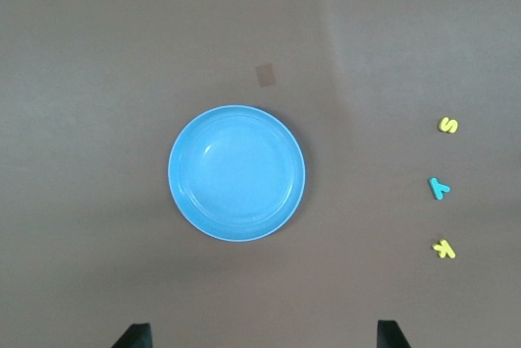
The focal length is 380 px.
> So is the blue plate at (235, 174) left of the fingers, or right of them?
left
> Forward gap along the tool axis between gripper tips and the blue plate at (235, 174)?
about 40.7cm
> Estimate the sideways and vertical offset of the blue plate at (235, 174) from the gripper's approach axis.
7.2cm left; 4.2cm up
